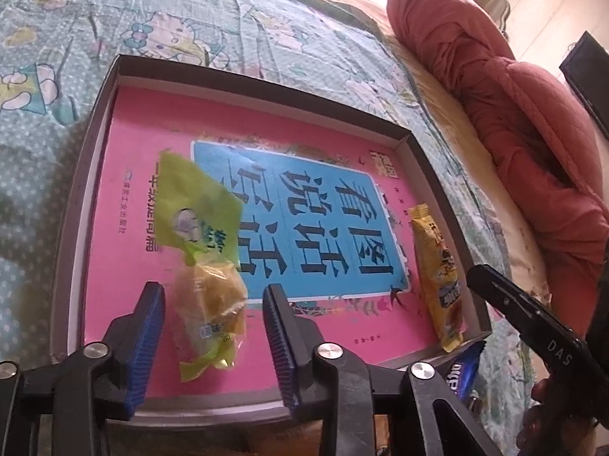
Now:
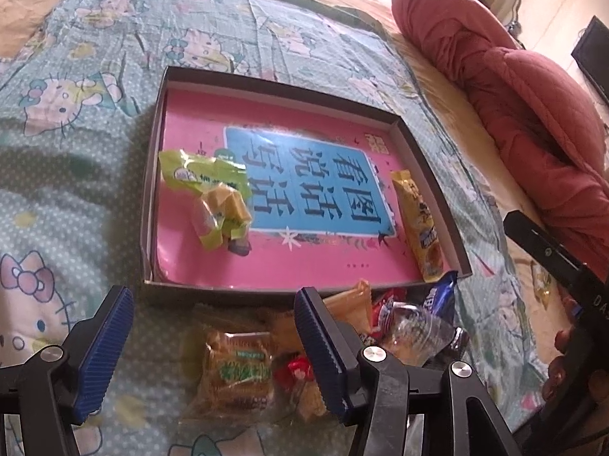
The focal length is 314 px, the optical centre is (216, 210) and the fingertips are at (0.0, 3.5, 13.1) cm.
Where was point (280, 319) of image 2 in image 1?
[269, 440]
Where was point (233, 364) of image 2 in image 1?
out of view
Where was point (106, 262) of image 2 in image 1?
[17, 354]
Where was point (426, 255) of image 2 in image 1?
[446, 316]
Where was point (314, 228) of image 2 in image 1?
[313, 293]
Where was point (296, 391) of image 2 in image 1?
out of view
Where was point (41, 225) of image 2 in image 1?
out of view
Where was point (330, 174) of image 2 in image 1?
[333, 210]
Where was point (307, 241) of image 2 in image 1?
[304, 312]
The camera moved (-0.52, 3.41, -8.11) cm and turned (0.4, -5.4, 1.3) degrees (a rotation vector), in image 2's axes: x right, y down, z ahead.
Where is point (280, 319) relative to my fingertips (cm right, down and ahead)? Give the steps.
Match in image 1: (269, 440)
Lens distortion: too large to triangulate
Depth by eye ≈ 18.7 cm
Right of the camera ≈ 4.0 cm
Down from the camera ≈ 6.8 cm
From the fingertips = (right, down, depth) − fingertips = (4.0, 6.8, 18.7) − (0.0, 3.5, 13.1) = (4.0, 3.3, 5.6) cm
If I closed now, would that point be between the fingertips? no
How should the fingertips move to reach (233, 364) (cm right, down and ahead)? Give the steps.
Match in image 1: out of view, so can't triangulate
Depth by eye ≈ 15.6 cm
Right of the camera ≈ 0.9 cm
Down from the camera ≈ 8.4 cm
From the fingertips = (right, down, depth) − fingertips = (0.9, 8.4, 15.6) − (0.0, 3.5, 13.1) = (0.9, 4.9, 2.5) cm
If I closed now, would that point be between the fingertips? no
